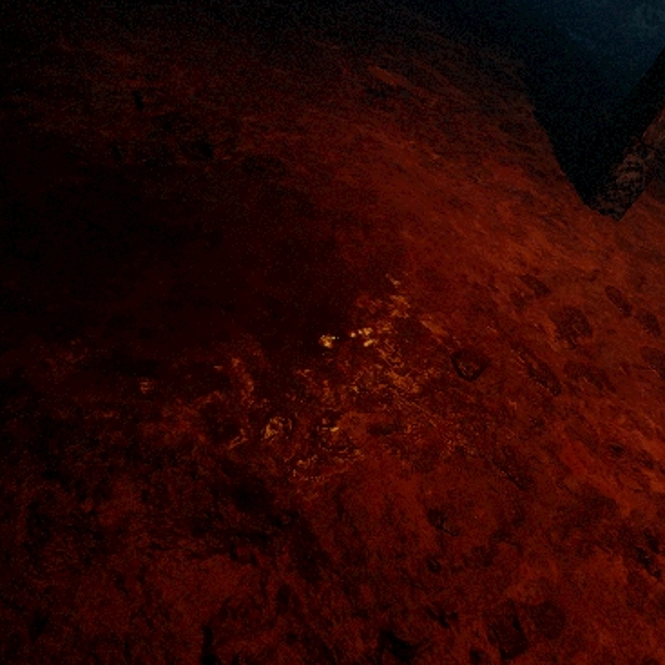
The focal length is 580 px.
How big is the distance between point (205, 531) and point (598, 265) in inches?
92.2

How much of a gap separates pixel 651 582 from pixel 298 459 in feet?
3.35

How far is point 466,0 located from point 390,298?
5114mm

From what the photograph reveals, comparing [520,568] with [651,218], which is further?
[651,218]

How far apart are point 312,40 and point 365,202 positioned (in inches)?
79.1

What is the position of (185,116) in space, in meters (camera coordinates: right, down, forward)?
(-0.55, -0.83, 2.34)

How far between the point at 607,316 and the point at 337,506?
1666 millimetres

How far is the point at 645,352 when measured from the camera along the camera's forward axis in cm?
231

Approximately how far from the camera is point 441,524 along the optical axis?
139 cm

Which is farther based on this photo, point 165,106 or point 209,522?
point 165,106

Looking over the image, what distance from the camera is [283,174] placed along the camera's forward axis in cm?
213

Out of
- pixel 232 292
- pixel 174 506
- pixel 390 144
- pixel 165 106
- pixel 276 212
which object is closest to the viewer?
pixel 174 506

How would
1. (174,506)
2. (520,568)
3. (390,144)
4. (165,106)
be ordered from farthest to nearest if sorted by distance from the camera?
(390,144) → (165,106) → (520,568) → (174,506)

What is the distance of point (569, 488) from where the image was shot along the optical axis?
62.8 inches

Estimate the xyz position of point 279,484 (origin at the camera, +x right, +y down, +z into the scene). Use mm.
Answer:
(-113, 345, 1312)

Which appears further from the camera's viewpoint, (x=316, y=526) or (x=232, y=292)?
(x=232, y=292)

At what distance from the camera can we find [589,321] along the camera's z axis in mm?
2307

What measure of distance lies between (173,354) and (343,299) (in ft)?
1.80

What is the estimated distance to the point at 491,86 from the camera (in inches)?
174

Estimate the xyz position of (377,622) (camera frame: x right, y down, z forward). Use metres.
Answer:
(0.10, 0.60, 1.16)

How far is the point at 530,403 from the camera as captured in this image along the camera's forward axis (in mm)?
1810

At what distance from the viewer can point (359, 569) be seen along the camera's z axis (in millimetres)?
1241

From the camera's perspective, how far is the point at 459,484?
1468 mm
